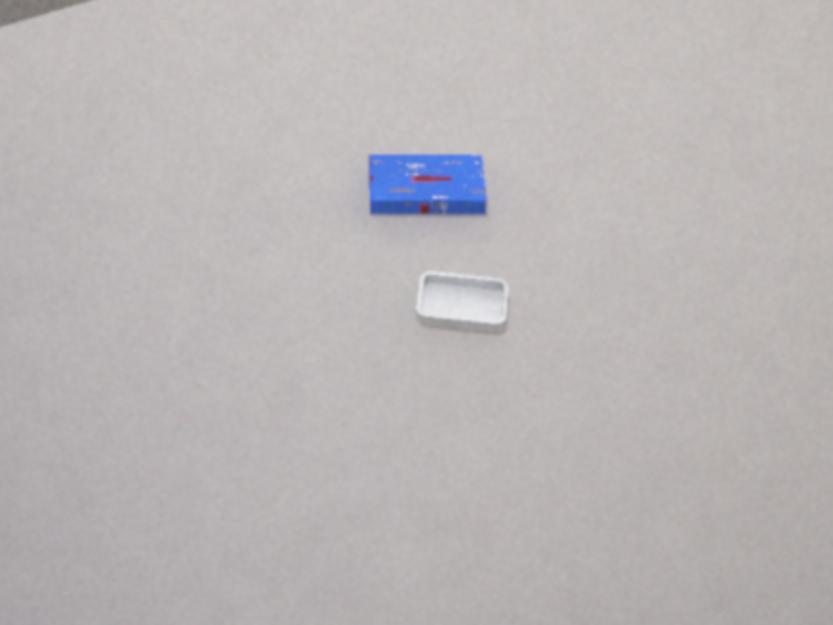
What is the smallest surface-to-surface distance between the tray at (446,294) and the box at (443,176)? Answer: 8.0 cm
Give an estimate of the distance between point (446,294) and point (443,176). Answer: 13.1 cm
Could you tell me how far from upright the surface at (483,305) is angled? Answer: 90°
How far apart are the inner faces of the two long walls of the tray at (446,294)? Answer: 4.4 cm
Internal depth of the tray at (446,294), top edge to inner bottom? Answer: 1.0 cm
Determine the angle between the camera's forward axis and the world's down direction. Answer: 40°
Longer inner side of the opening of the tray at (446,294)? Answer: 6.9 cm
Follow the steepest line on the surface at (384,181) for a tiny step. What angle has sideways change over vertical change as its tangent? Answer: 90°
